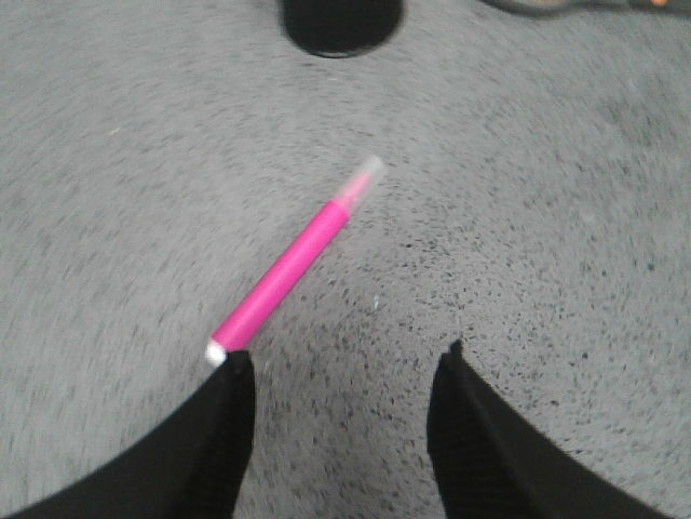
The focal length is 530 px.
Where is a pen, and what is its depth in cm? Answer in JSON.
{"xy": [245, 319], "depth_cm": 25.4}
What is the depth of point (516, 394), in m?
0.24
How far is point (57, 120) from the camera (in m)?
0.33
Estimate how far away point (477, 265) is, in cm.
27.2
